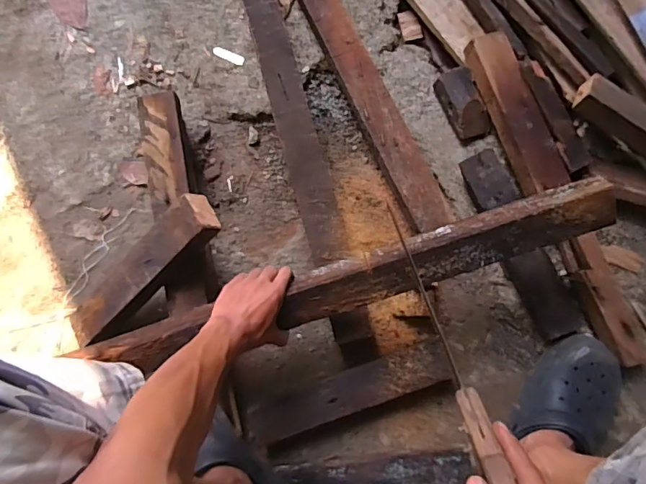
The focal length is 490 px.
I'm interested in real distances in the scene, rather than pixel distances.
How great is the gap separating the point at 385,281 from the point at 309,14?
1.669 ft

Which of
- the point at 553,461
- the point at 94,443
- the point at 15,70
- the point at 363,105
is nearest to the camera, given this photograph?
the point at 94,443

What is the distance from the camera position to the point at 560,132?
30.84 inches

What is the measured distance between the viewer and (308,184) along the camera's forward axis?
75.1 cm

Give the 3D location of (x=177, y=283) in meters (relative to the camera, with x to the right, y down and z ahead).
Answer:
(-0.221, 0.063, 0.743)

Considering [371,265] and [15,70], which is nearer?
[371,265]

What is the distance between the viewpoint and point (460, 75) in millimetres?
830

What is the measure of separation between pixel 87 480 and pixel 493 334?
66.4 centimetres

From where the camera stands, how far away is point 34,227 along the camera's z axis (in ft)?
2.836

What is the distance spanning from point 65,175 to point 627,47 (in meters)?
0.976

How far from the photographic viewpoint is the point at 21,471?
0.301m

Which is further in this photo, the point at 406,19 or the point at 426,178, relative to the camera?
the point at 406,19

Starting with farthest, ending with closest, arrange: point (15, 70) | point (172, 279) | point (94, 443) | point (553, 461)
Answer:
point (15, 70), point (172, 279), point (553, 461), point (94, 443)

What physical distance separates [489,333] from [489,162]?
0.283m

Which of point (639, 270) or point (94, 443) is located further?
point (639, 270)

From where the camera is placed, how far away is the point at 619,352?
748 millimetres

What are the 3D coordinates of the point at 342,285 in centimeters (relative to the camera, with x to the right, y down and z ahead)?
(2.6, 5.8, 64.6)

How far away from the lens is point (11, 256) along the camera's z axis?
858 mm

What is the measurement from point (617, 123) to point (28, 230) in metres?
0.989

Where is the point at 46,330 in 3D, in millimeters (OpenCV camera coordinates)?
(-468, 149, 826)

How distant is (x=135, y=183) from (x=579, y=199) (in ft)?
2.310

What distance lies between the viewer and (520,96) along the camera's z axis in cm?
78.4

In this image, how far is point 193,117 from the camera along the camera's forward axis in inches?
34.70
